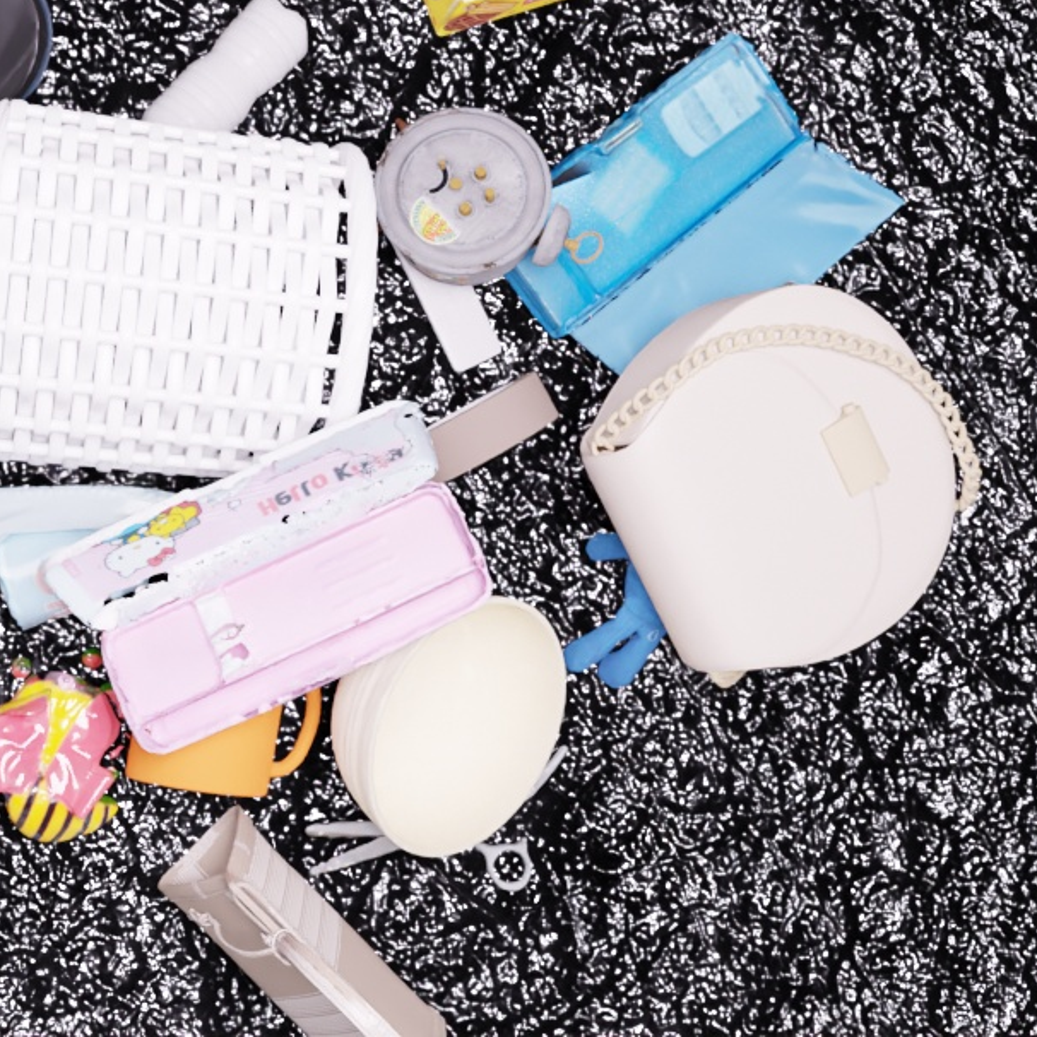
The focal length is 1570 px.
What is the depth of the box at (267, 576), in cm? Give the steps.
Endpoints: (104, 663), (456, 502)
Physical size ≈ 19.5 cm
Size in the image = √((456 - 104)² + (663 - 502)²) = 387 px
Distance = focal length · physical size / size in the image = 1570 · 19.5 / 387 = 79.1 cm
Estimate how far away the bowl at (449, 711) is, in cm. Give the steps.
Endpoints: (346, 786), (565, 668)
Physical size ≈ 14.2 cm
Size in the image = √((565 - 346)² + (786 - 668)²) = 249 px
Distance = focal length · physical size / size in the image = 1570 · 14.2 / 249 = 89.5 cm
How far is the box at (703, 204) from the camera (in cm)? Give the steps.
Endpoints: (547, 332), (807, 133)
Physical size ≈ 21.0 cm
Size in the image = √((807 - 547)² + (332 - 133)²) = 327 px
Distance = focal length · physical size / size in the image = 1570 · 21.0 / 327 = 100.8 cm
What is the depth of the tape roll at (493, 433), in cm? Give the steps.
Endpoints: (434, 478), (557, 410)
Physical size ≈ 8.3 cm
Size in the image = √((557 - 434)² + (478 - 410)²) = 141 px
Distance = focal length · physical size / size in the image = 1570 · 8.3 / 141 = 92.4 cm
